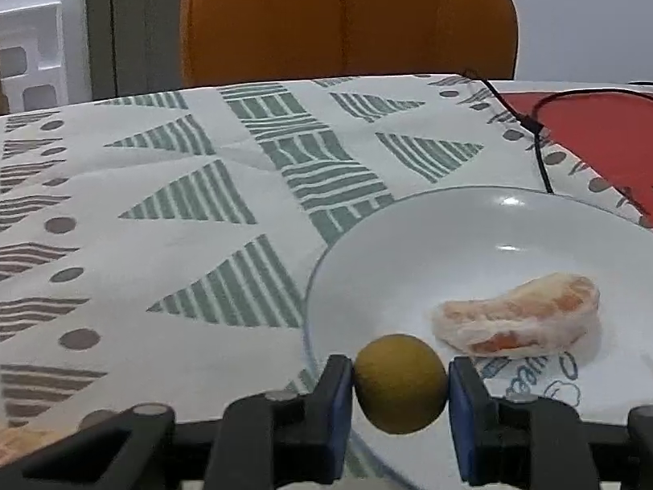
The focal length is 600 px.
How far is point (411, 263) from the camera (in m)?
0.28
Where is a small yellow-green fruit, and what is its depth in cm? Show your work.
Pixel: (402, 387)
Opposite edges: (398, 334), (403, 432)
Size in the image = sqrt((403 - 398)^2 + (432 - 334)^2) = 98 px
Actual size: about 2.5 cm
Distance from the camera = focal length * actual size / size in the image = 600 * 2.5 / 98 = 15.3 cm
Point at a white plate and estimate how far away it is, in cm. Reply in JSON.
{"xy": [470, 241], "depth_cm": 30.2}
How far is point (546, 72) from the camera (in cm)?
120.1
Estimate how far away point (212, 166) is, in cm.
36.5
